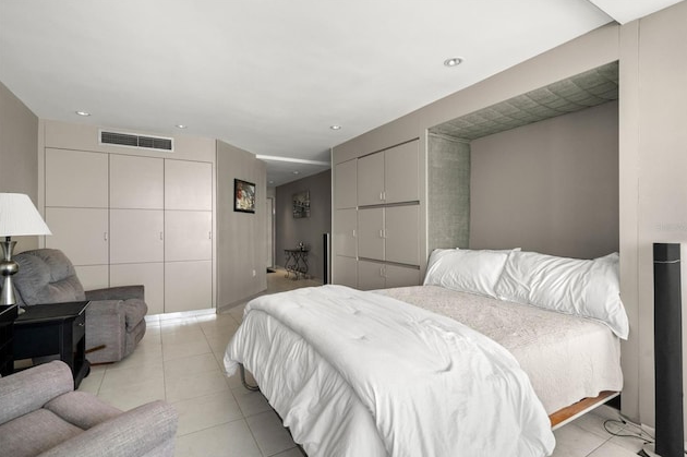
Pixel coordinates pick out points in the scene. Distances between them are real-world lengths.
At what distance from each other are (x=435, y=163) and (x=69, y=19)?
319 centimetres

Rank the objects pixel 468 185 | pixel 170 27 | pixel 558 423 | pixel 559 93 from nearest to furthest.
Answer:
1. pixel 558 423
2. pixel 170 27
3. pixel 559 93
4. pixel 468 185

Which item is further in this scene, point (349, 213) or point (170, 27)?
point (349, 213)

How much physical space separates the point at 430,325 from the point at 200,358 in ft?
8.21

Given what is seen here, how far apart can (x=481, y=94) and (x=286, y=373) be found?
2.75 m

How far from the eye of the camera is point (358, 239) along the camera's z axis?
466 centimetres

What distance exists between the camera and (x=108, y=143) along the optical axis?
14.1ft

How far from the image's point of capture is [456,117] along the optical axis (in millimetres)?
3157

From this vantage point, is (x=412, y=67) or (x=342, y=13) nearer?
(x=342, y=13)

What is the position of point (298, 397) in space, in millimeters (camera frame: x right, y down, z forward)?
(-207, 775, 1518)

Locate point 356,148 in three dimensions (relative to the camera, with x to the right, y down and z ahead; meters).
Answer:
(0.18, -1.14, 4.70)

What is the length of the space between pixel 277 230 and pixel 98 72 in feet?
24.0

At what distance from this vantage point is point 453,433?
126cm

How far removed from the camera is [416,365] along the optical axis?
133 centimetres

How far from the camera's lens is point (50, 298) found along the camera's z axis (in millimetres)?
2722

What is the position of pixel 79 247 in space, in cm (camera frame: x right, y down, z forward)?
(-332, 23, 416)

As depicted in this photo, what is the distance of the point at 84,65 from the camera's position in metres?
2.62

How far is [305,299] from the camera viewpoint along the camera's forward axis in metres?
2.30

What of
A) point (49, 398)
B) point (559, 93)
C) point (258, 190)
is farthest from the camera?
point (258, 190)

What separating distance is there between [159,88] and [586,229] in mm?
4014

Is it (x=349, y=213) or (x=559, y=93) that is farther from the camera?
(x=349, y=213)

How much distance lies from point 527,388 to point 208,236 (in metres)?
4.49

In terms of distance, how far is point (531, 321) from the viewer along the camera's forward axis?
6.62 ft
